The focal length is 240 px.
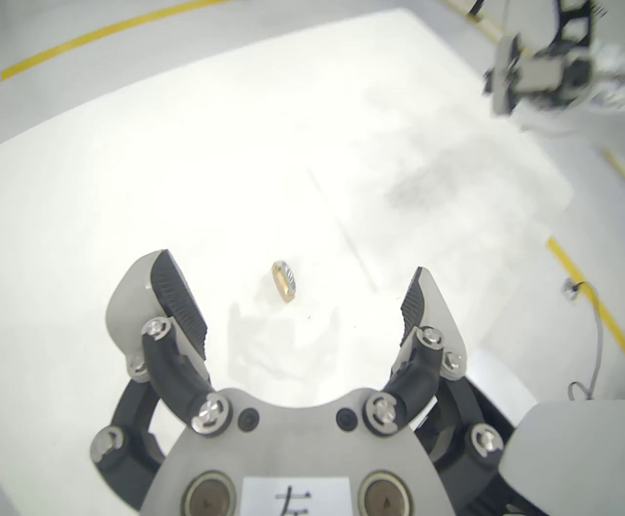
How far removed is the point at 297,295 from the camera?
0.949 ft

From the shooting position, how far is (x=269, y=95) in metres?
0.365

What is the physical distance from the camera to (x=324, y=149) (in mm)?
355

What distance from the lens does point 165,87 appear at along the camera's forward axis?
1.090ft

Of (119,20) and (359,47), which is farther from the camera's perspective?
(119,20)

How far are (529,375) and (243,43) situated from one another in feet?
6.279

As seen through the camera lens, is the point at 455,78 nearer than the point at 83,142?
No

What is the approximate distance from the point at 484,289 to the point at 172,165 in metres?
0.486

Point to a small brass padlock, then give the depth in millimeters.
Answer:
(283, 280), 270 millimeters

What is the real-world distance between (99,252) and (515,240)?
0.617 metres

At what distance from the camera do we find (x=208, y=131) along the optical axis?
327mm

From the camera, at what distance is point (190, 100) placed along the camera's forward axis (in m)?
0.334

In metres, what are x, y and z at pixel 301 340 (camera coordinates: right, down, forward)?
(-0.003, 0.097, 0.277)

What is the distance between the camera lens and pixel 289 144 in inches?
13.59

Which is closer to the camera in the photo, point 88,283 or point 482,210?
point 88,283

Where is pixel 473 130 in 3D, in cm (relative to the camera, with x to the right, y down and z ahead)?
(33.3, -25.3, 43.9)

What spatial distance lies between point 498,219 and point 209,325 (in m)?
0.483

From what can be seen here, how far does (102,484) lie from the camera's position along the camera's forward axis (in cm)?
20.2
